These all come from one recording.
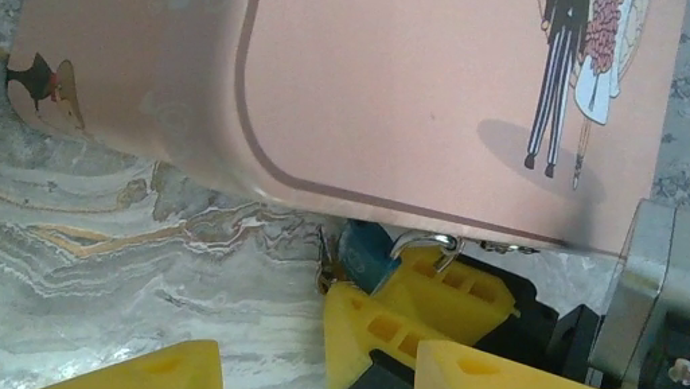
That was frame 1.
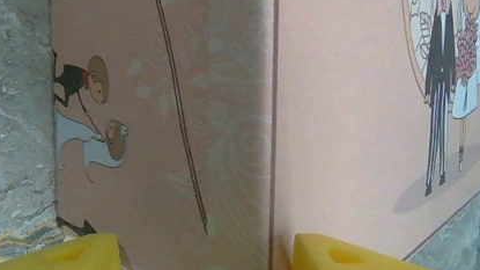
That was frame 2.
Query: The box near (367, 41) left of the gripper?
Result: No.
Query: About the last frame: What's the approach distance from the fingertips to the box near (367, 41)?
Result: 4.2cm.
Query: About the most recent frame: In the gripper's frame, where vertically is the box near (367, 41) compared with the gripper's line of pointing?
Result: Up by 3.2cm.
